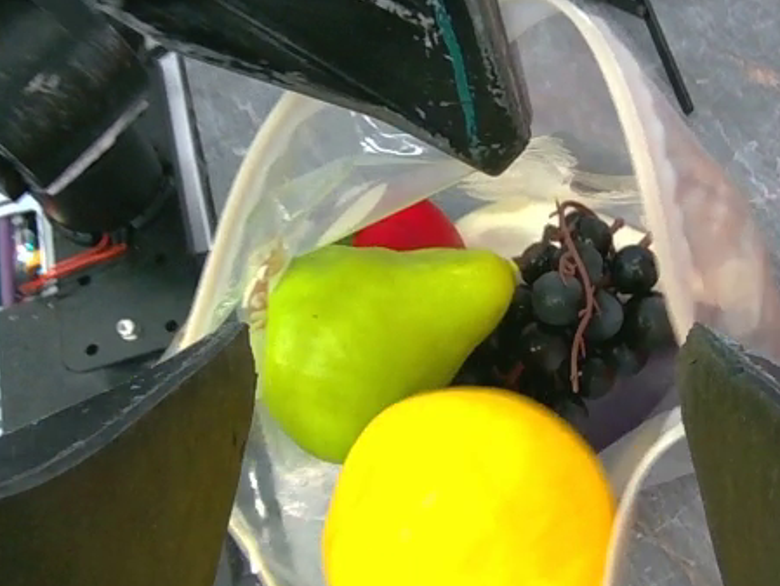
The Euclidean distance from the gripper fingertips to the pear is 3 inches.
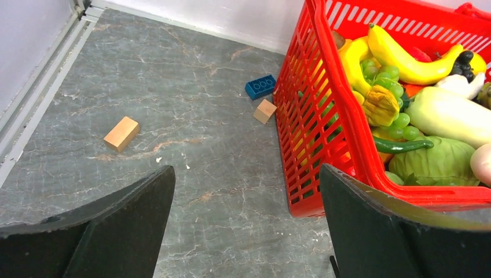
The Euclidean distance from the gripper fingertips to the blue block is 15 inches.
